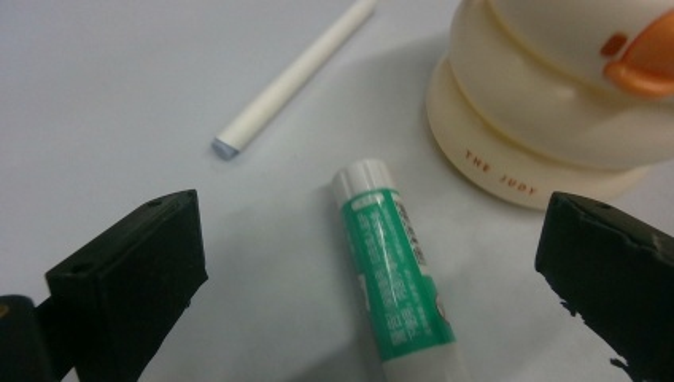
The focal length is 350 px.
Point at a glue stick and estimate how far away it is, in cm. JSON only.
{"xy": [393, 279], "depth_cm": 11.3}
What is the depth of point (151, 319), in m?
0.068
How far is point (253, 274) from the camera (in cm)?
13.6
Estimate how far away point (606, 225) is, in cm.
7.2
